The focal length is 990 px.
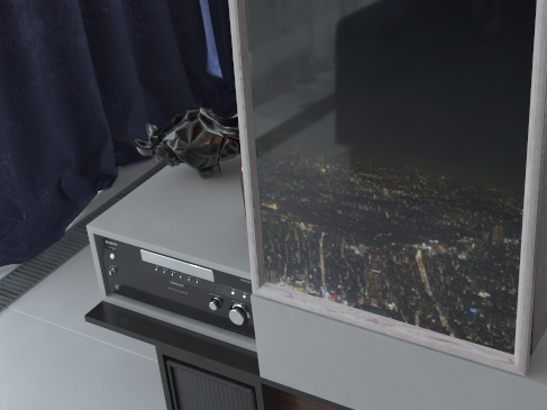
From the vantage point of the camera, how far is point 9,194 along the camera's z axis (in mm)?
2825

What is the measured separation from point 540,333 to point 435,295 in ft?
0.61

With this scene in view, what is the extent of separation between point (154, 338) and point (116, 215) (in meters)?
0.26

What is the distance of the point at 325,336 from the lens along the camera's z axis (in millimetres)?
1704

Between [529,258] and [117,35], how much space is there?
6.27 ft

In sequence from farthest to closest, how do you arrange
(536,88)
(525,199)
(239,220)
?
1. (239,220)
2. (525,199)
3. (536,88)

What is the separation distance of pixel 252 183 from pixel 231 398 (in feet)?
1.66

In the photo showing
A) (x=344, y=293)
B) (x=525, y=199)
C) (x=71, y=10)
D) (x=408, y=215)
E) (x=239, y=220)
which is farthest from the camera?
(x=71, y=10)

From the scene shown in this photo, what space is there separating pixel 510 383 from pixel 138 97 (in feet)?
6.31

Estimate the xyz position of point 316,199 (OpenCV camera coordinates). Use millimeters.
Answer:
(69, -9, 1593)

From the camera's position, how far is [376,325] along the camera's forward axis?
1.63 metres

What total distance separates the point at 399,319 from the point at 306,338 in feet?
0.65

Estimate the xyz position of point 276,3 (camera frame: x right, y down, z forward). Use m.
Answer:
(0.01, -0.30, 1.47)

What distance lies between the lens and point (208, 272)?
74.6 inches

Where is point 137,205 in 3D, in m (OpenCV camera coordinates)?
(-0.28, 0.00, 2.06)

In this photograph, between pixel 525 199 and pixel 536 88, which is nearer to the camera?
pixel 536 88

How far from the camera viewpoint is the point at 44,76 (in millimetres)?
2870

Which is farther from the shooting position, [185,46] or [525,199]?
[185,46]

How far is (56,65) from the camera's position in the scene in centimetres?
292

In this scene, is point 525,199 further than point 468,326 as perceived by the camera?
No

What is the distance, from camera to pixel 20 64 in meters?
2.78

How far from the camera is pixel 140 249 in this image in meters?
1.97

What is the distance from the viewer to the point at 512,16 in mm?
1272
